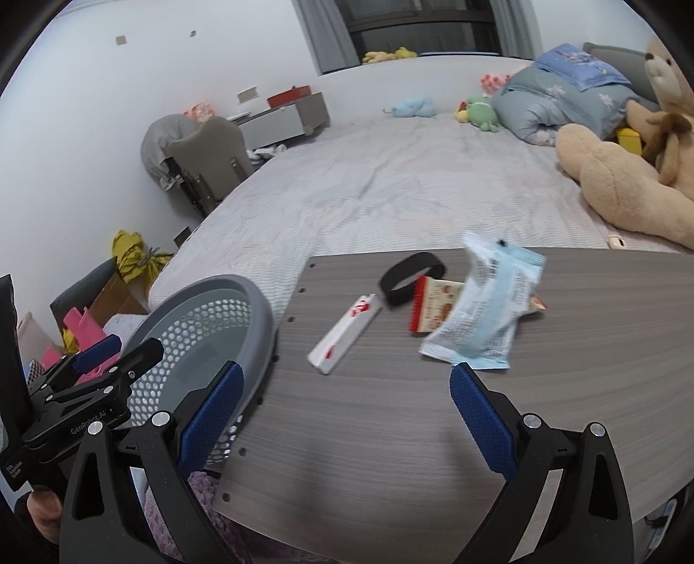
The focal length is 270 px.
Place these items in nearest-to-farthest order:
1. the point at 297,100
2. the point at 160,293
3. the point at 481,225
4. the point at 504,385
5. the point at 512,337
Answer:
the point at 504,385 → the point at 512,337 → the point at 481,225 → the point at 160,293 → the point at 297,100

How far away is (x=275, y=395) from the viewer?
0.218 m

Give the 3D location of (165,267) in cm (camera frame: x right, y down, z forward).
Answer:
(-60.4, -7.4, 73.2)

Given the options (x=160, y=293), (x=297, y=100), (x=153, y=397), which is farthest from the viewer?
(x=297, y=100)

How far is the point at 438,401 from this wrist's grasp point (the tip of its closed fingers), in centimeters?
9.5

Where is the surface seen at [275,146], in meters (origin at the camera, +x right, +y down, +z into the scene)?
(-0.413, -0.819, 1.319)

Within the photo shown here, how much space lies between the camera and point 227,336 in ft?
1.303

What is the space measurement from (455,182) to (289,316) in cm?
56.2

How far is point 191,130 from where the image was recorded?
47.14 inches

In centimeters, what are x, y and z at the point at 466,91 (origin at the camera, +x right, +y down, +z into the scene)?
(70.2, -117.7, 113.4)

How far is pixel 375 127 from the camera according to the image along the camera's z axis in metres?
1.224

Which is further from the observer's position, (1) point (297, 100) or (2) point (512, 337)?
(1) point (297, 100)

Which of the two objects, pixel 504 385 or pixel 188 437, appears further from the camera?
pixel 504 385

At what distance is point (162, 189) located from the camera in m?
1.349

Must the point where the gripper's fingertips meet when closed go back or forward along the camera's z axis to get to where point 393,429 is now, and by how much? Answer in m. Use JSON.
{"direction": "forward", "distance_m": 0.044}

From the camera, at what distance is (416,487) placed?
0.452 feet

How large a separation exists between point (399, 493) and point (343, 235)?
0.480 m

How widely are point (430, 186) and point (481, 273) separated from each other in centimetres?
51.0

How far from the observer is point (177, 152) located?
1081 mm

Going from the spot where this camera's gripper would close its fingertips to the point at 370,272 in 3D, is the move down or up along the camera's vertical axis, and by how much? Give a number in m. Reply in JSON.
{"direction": "up", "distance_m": 0.057}

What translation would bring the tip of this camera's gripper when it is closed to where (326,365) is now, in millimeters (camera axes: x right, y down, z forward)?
(-19, 28, 91)

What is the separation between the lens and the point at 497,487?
0.119 meters

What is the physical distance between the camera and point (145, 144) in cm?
109.1

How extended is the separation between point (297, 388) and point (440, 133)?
44.82 inches

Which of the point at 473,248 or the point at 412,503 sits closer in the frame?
the point at 412,503

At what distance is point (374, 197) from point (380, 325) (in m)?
0.468

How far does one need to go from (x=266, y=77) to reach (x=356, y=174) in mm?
1321
